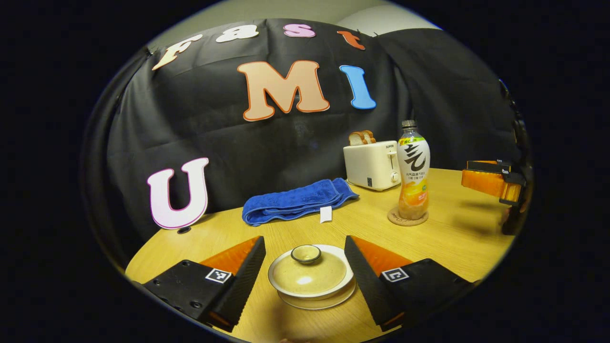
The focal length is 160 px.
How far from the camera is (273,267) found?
12.4 cm

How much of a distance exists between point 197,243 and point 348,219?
359 millimetres

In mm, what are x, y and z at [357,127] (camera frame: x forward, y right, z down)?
(608, 228, -225)

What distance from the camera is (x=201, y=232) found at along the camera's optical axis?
32.4 centimetres

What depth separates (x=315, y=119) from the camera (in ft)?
1.86

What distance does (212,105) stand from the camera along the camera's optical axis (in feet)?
1.48

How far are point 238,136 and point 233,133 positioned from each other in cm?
2.1

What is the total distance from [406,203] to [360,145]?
0.29m

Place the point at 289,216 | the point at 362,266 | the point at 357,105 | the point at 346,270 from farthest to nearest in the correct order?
the point at 357,105 > the point at 289,216 > the point at 346,270 > the point at 362,266

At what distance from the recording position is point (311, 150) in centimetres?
58.4

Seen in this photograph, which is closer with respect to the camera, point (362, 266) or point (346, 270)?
point (362, 266)

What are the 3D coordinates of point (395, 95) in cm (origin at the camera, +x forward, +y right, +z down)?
(61.6, 49.4, -48.0)

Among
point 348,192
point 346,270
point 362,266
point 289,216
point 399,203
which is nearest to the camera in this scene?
point 362,266

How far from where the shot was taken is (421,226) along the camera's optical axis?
0.620 feet

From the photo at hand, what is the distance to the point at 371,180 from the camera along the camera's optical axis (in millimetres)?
418

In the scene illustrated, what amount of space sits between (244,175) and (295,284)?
0.50 metres

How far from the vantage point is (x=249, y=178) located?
543 mm

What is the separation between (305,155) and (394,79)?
0.73 m

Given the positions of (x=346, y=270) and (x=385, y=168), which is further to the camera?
(x=385, y=168)

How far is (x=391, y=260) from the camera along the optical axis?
80 millimetres

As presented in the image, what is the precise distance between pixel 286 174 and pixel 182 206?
459mm

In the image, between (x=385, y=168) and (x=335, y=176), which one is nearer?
(x=385, y=168)

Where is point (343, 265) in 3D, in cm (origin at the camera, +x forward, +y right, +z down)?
(11.3, 3.6, 9.6)
